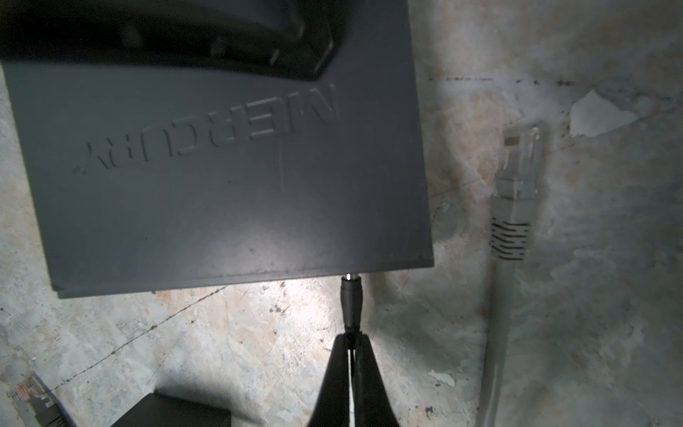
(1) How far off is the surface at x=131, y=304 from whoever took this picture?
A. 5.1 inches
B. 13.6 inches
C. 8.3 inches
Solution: A
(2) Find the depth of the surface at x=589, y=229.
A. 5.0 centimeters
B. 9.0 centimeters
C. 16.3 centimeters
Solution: B
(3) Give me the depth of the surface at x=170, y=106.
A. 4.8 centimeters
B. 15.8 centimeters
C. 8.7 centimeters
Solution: C
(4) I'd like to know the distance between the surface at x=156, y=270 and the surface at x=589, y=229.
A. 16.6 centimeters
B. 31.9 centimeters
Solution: A
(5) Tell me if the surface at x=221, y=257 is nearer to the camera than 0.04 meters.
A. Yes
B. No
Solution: B
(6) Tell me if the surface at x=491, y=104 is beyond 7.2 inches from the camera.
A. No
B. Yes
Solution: A
